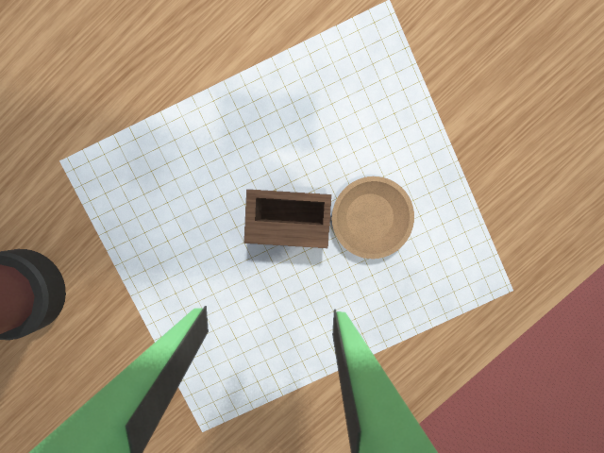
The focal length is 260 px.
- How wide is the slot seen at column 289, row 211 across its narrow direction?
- 0.021 m
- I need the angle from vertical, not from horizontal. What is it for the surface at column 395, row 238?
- 44°
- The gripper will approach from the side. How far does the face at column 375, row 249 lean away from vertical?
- 45°
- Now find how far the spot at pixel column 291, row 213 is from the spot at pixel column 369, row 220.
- 0.081 m
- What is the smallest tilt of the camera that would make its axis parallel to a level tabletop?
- 86°
